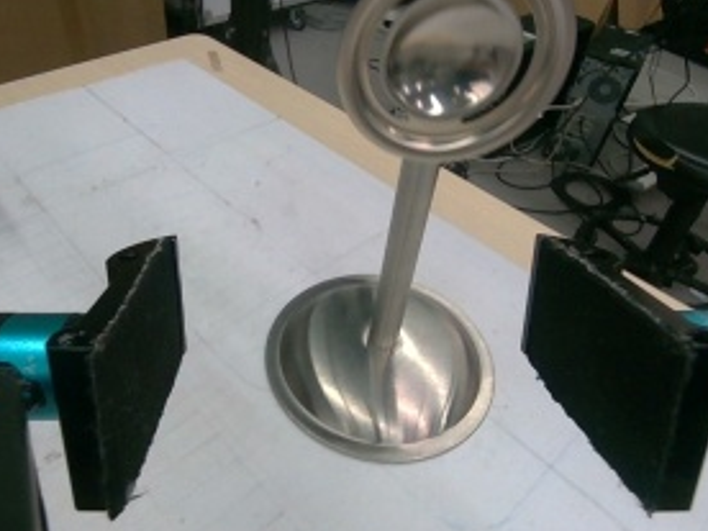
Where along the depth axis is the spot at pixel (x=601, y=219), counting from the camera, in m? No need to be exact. 1.43 meters
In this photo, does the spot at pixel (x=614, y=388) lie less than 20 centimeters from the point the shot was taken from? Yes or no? Yes
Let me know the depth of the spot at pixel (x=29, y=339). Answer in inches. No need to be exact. 3 inches
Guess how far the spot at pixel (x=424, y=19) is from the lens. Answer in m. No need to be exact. 0.20 meters
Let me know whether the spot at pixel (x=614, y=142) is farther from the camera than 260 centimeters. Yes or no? No
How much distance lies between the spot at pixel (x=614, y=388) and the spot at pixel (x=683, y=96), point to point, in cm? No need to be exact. 259 centimeters
